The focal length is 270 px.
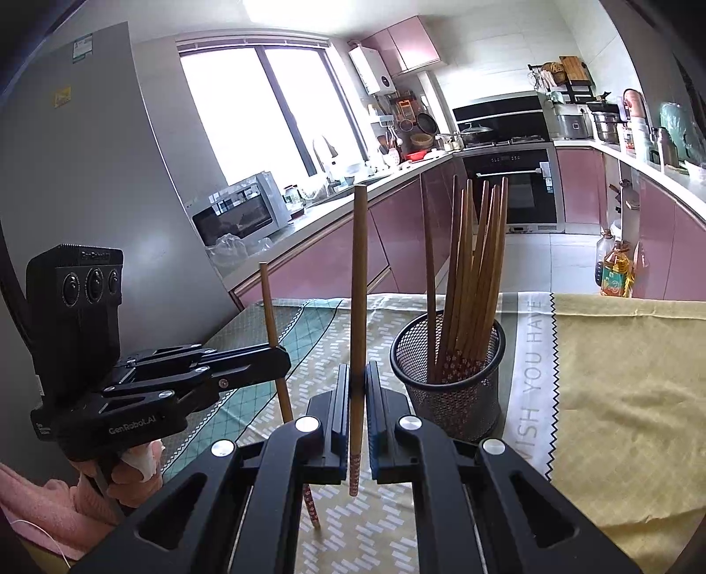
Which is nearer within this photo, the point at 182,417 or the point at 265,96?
the point at 182,417

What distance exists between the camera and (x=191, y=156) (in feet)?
3.380

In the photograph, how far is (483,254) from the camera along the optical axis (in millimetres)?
192

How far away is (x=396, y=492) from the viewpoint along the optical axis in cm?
19.2

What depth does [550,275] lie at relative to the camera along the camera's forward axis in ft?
4.638

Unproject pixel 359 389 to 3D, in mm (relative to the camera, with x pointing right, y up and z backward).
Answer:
(2, -35, -110)

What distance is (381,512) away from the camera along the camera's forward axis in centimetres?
18.0

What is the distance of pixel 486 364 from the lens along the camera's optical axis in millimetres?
190

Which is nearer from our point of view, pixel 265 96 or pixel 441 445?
pixel 441 445

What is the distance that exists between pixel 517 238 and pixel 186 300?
7.632 ft

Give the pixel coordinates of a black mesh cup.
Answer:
(454, 410)

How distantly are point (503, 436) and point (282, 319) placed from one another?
17.74 inches

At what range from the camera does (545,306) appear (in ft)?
0.941

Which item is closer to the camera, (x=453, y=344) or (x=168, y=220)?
(x=453, y=344)

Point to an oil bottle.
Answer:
[613, 270]

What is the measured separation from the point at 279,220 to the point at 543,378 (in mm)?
993

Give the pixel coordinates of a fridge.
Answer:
(88, 177)

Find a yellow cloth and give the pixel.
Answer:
[627, 398]

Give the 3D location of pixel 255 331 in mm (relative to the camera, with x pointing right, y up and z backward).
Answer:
(-207, -54, -541)

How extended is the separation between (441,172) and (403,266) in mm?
952

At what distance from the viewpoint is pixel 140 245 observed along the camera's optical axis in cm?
45.1
